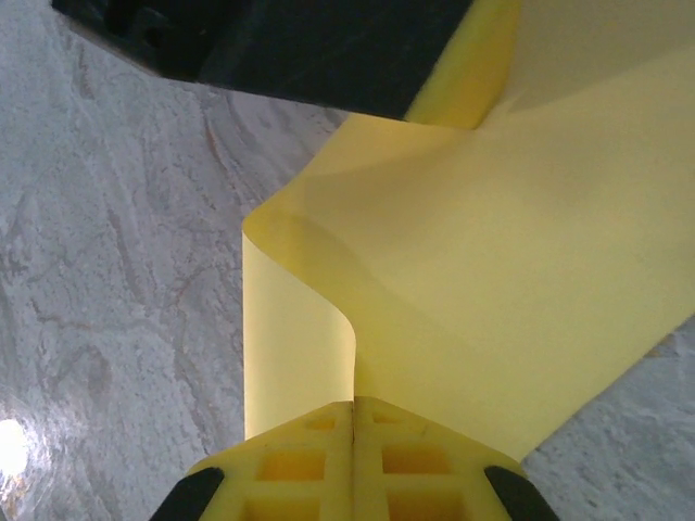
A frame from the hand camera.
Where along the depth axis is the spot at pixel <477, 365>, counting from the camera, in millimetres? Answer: Close to 104 mm.
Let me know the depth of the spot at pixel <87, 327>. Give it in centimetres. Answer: Roughly 17.2 cm.
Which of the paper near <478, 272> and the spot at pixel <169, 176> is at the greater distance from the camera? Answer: the spot at pixel <169, 176>
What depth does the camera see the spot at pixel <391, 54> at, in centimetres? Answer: 7.1 cm.
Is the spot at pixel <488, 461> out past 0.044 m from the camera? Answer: Yep.
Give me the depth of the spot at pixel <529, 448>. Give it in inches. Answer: The camera is 3.8 in from the spot at pixel <529, 448>.
